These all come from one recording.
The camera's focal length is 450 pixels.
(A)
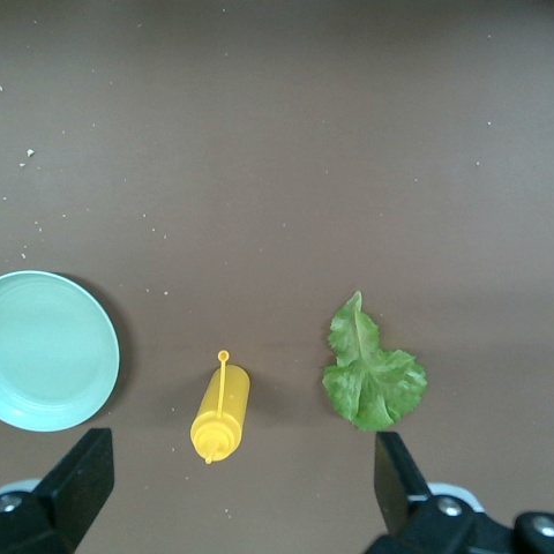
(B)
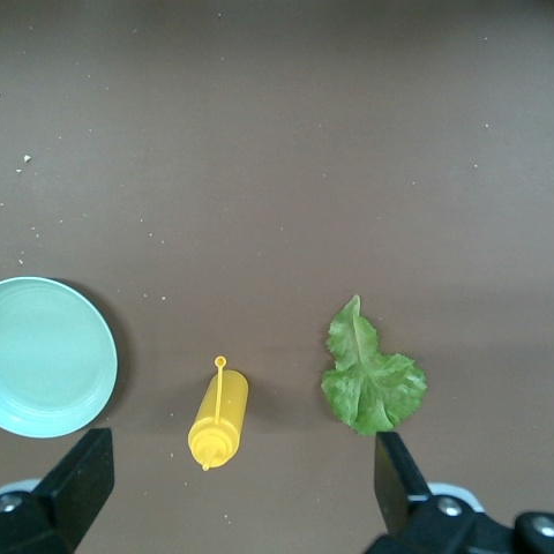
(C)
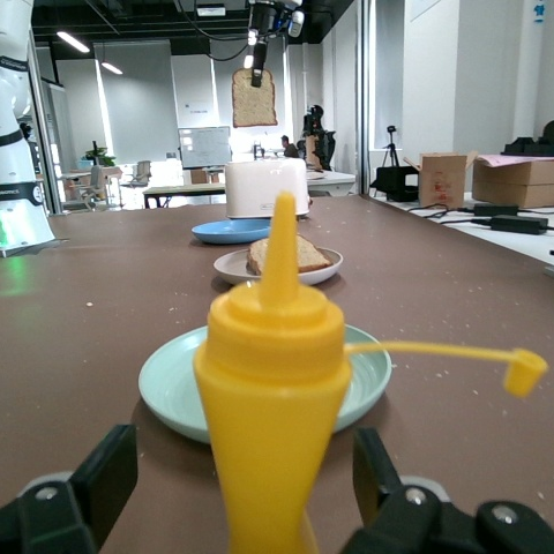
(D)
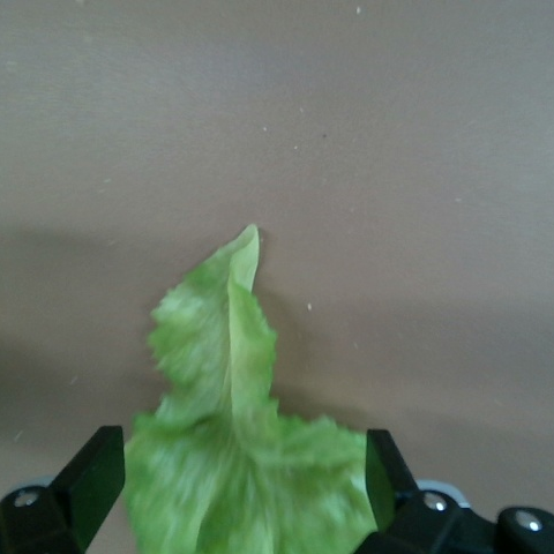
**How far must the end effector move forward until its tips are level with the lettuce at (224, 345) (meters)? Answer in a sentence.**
Measured along the approach axis, the fingertips are short of the lettuce at (224, 345) by 0.030 m.

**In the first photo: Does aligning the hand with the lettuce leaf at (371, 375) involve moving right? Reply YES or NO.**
YES

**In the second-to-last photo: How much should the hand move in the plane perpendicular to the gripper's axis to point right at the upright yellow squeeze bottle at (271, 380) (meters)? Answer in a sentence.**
Along its own axes, the gripper should go toward the upright yellow squeeze bottle at (271, 380) by 0.009 m right and 0.040 m up.

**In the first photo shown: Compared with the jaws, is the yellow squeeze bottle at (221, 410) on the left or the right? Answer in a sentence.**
Horizontally, the yellow squeeze bottle at (221, 410) is offset from the gripper to the left.

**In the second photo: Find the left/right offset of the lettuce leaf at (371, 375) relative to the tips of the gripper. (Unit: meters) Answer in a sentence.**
The TCP must translate sideways to align with the lettuce leaf at (371, 375), by 0.126 m right.

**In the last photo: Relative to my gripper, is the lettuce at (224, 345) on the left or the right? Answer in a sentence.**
To center on the lettuce at (224, 345), the arm must translate left.

